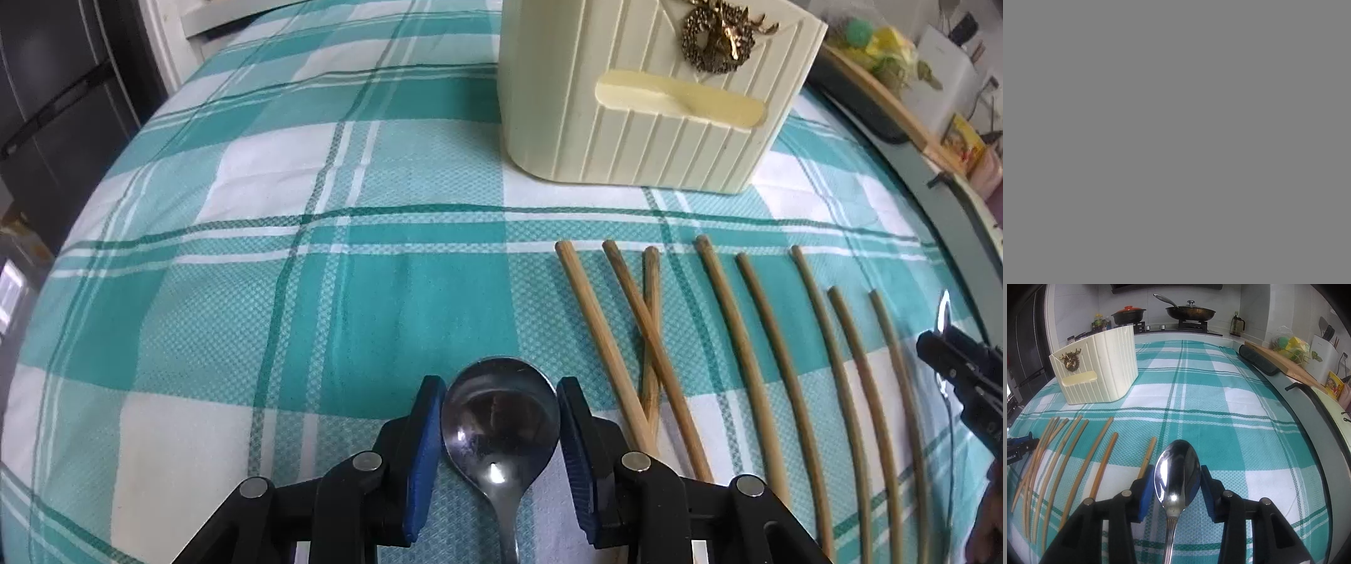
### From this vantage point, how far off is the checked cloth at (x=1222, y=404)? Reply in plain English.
Depth: 20.3 cm.

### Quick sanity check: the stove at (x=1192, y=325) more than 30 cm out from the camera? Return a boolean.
true

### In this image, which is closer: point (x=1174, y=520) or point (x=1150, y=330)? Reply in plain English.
Pretty sure it's point (x=1174, y=520).

